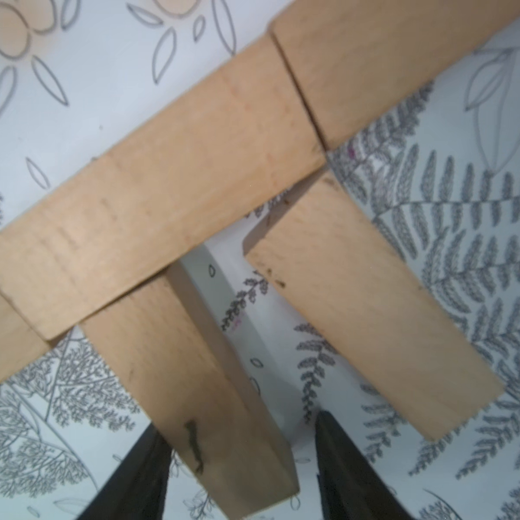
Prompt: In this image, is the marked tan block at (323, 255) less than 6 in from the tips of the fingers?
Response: yes

